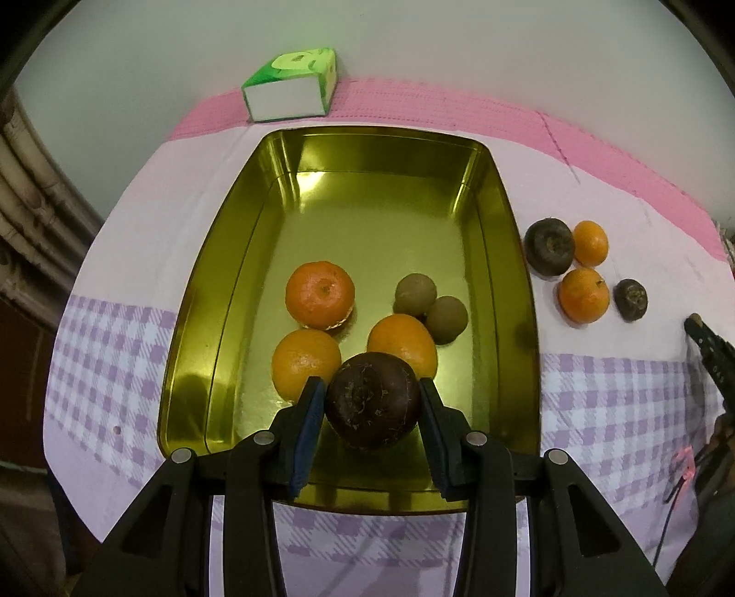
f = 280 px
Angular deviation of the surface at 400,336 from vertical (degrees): 80
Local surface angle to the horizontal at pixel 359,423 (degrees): 29
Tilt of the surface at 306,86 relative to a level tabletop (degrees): 89
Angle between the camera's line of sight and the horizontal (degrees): 64
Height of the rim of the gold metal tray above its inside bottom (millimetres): 44
